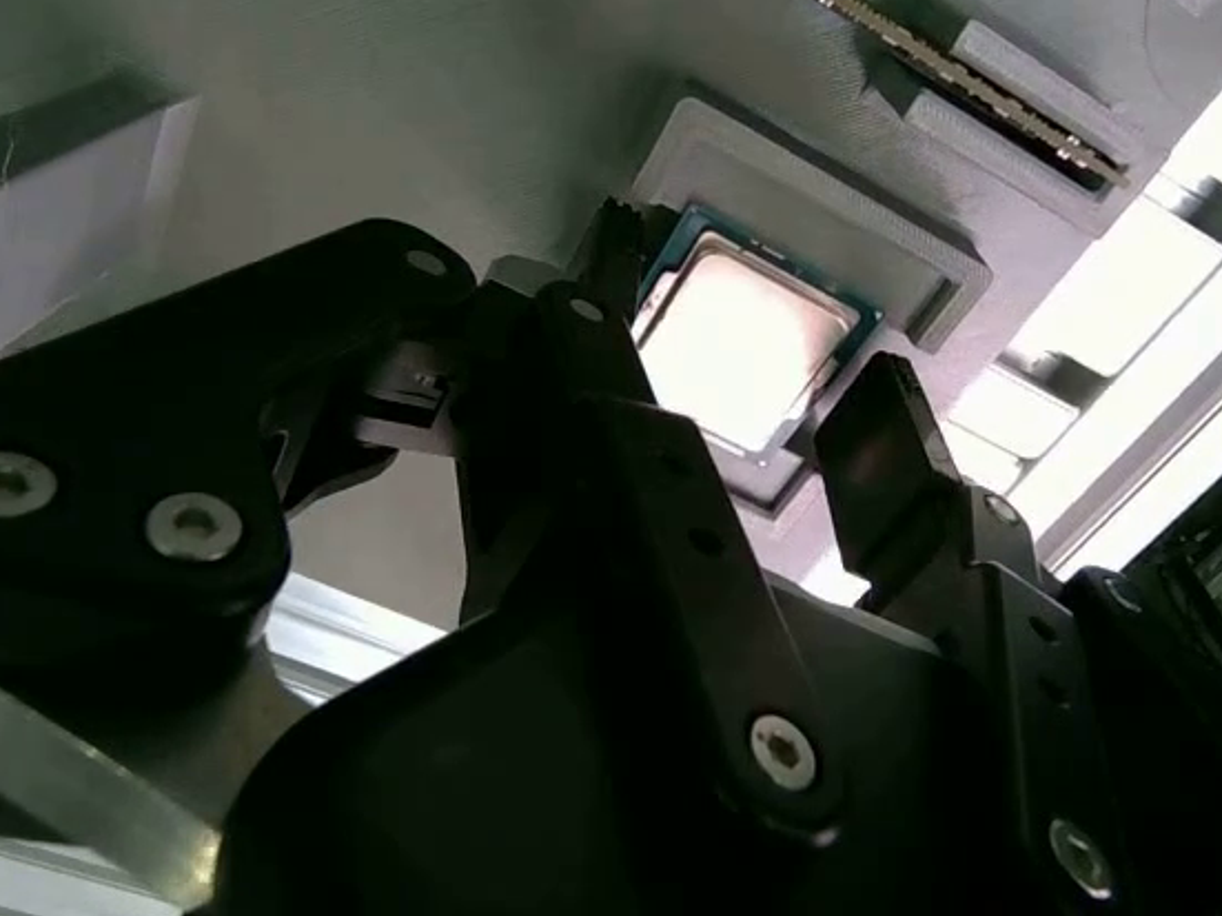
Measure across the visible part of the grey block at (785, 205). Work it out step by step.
Real span ≈ 5.8 cm
Opposite edges: (658, 140), (974, 302)
Apparent span = √((974 − 658)² + (302 − 140)²) = 355 px
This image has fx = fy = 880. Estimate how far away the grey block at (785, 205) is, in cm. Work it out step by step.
Depth = focal length × real span ÷ apparent span = 880 × 5.8 ÷ 355 = 14.4 cm
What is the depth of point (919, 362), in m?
0.162
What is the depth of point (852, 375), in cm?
15.5
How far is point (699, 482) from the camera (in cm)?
8.8
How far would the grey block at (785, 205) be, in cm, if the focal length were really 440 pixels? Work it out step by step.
Depth = focal length × real span ÷ apparent span = 440 × 5.8 ÷ 355 = 7.2 cm
